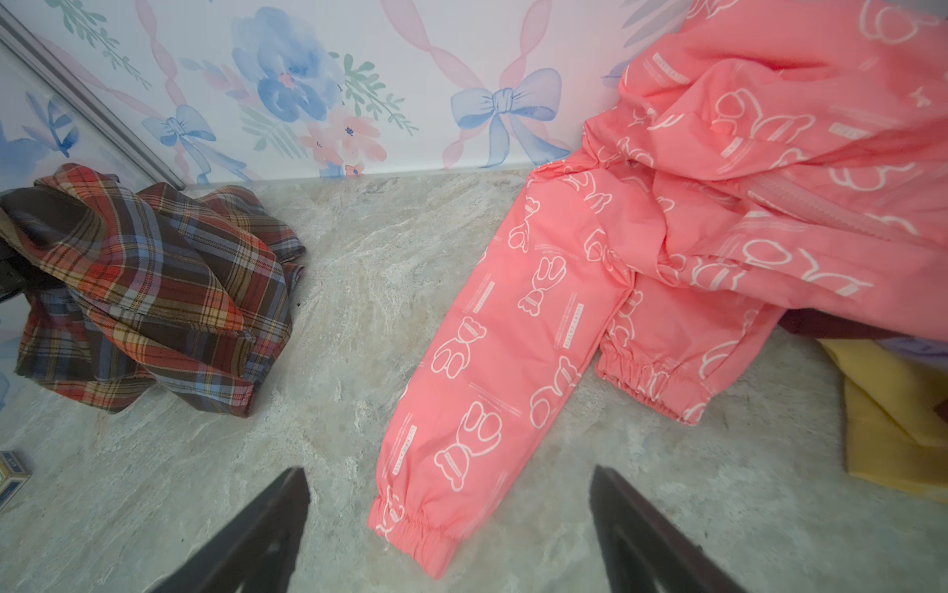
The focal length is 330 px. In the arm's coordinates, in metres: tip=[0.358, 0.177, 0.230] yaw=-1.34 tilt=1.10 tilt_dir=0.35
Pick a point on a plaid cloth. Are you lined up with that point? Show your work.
Plaid cloth: pixel (176, 270)
Where the gripper would land, going straight down: (504, 524)
Offset right in the picture ≈ -0.281 m
Offset up in the picture ≈ 0.190 m
Picture right, in the arm's axes = (cos(yaw), sin(yaw)) = (cos(-1.34), sin(-1.34)) = (0.229, -0.973)
Picture up, in the arm's axes = (-sin(yaw), cos(yaw)) = (0.973, 0.229)
Move = offset right × picture right + offset up × picture up = -0.281 × (0.229, -0.973) + 0.190 × (0.973, 0.229) = (0.121, 0.317) m
Target = tip + move = (0.358, 0.177) + (0.121, 0.317) = (0.479, 0.494) m
Length of the move = √(0.121² + 0.317²) = 0.339 m
Lined up (within 0.02 m)? 0.339 ≥ 0.02, so no
